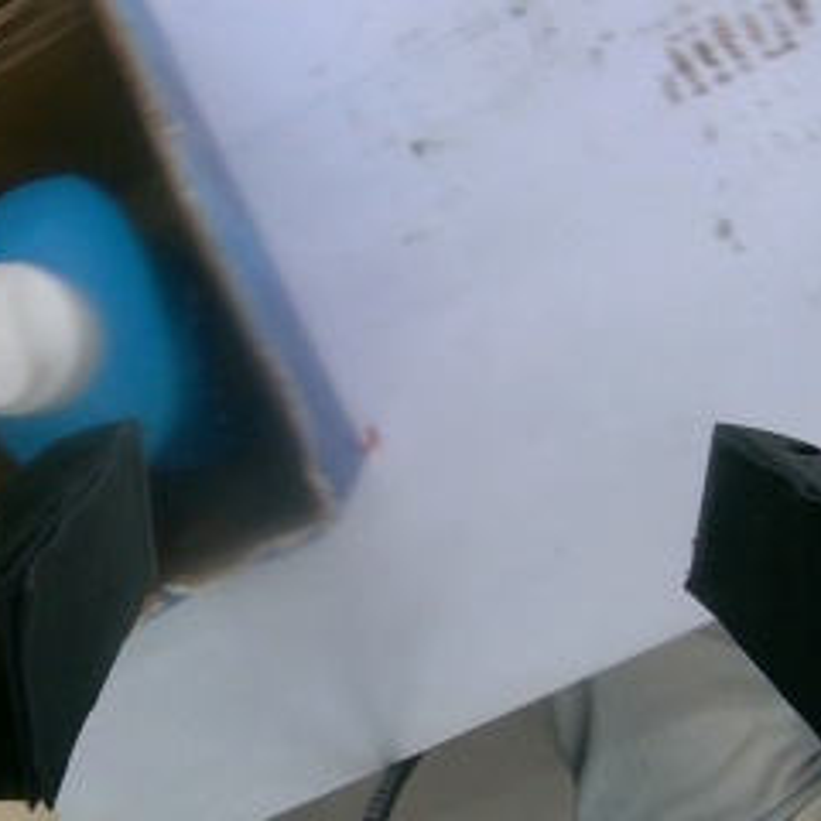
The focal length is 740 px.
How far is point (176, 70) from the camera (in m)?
0.345
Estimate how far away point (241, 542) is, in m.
0.207
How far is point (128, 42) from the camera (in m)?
0.184
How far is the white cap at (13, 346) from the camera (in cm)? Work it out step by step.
Actual size ≈ 3.2 cm
Edges: (13, 265), (13, 415)
Size in the image = 415 - 265 = 150 px
Depth = focal length * actual size / size in the image = 740 * 3.2 / 150 = 15.8 cm
